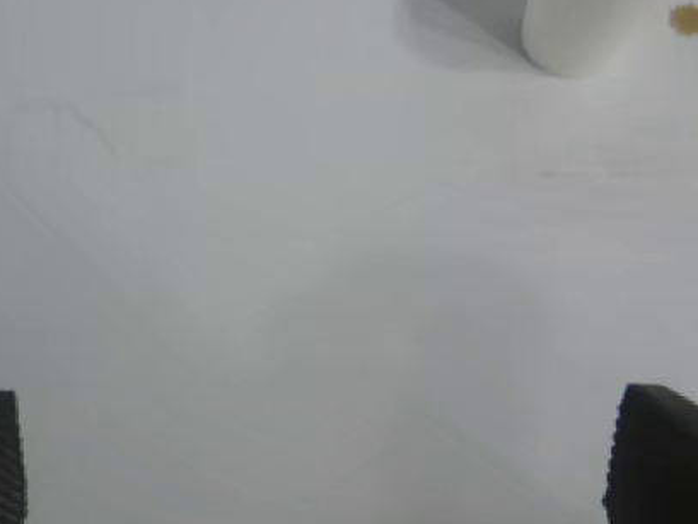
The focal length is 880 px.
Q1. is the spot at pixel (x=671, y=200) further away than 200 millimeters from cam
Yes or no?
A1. yes

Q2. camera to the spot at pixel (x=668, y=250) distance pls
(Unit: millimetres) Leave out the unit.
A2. 434

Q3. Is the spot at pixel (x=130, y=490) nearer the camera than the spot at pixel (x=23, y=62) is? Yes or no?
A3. yes

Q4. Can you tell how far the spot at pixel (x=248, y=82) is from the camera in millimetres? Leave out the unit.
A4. 465

